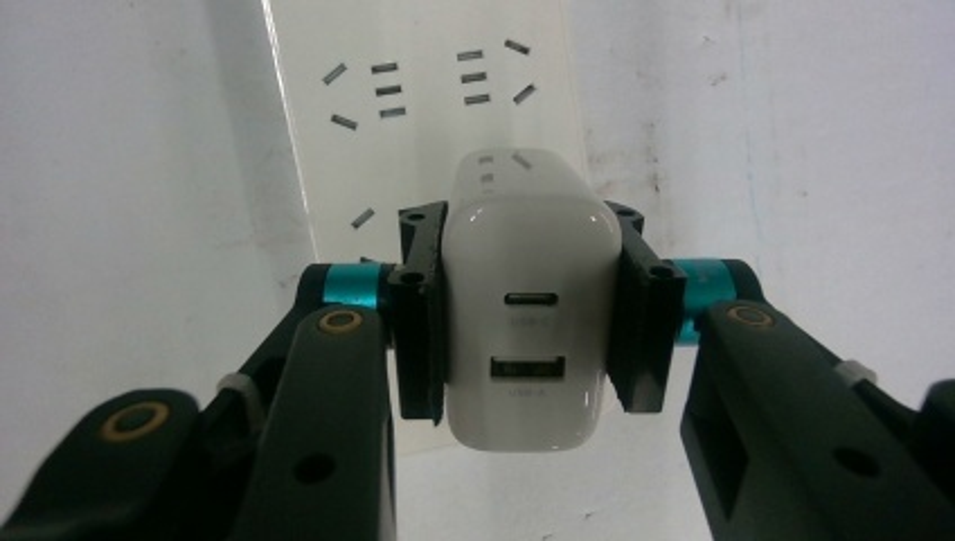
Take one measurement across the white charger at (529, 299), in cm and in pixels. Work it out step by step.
Physical span ≈ 3.0 cm
Edge pixels: (449, 299), (611, 299)
Apparent span = 611 − 449 = 162 px
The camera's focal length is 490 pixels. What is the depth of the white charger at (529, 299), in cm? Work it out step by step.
Distance = focal length × physical span / apparent span = 490 × 3.0 / 162 = 9.1 cm
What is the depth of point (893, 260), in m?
0.20
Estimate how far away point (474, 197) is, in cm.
8.9
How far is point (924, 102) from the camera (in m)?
0.19
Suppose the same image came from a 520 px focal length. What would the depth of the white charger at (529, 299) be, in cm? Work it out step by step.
Distance = focal length × physical span / apparent span = 520 × 3.0 / 162 = 9.6 cm
